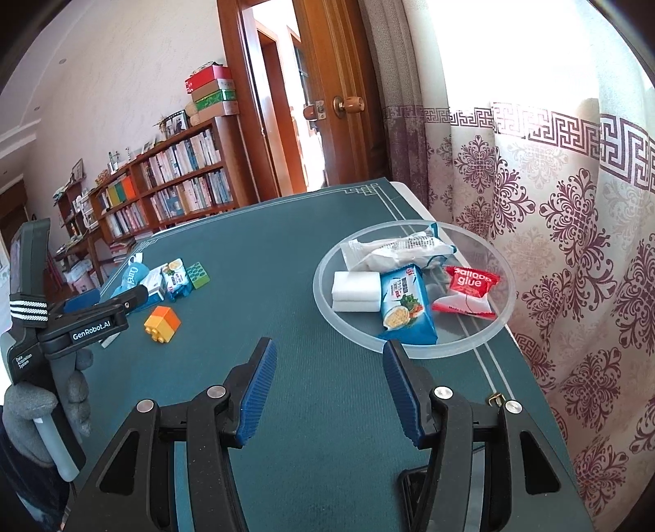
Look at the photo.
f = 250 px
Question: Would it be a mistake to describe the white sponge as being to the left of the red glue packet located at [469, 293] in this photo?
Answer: No.

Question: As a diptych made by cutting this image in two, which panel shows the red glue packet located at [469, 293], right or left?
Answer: Right.

